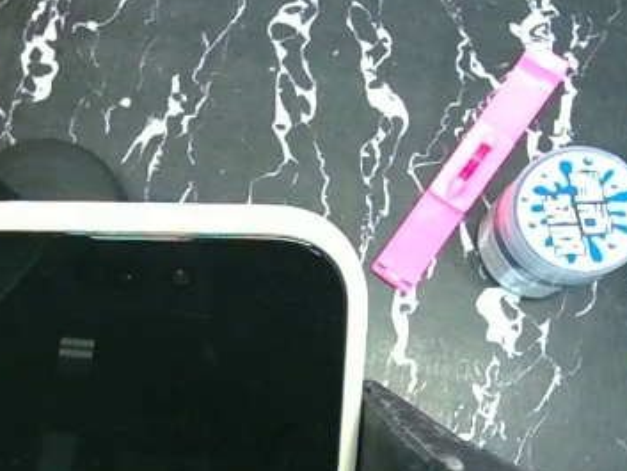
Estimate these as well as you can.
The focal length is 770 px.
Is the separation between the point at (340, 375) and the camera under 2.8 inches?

no

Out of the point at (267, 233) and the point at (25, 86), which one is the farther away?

point at (25, 86)

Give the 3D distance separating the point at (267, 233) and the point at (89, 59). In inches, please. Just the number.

16.0

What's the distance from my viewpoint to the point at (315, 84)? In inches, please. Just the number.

18.9

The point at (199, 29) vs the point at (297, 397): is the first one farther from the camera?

yes

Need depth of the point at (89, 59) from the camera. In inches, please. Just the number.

19.0

